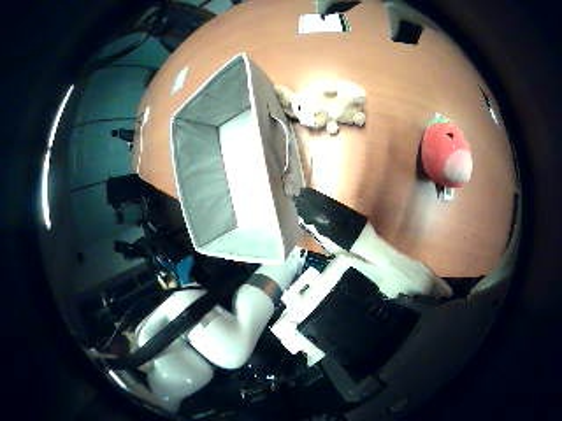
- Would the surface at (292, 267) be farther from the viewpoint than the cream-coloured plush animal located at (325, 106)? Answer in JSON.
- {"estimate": true}
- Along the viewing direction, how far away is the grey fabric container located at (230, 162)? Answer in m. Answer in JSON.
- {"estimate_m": 0.363}
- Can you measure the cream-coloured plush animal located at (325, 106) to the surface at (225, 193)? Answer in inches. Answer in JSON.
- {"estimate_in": 13.2}
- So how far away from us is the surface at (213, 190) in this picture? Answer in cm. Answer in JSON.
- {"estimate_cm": 33.8}
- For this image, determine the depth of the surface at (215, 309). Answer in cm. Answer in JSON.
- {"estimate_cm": 18.7}
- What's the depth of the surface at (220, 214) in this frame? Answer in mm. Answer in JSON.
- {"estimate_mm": 351}
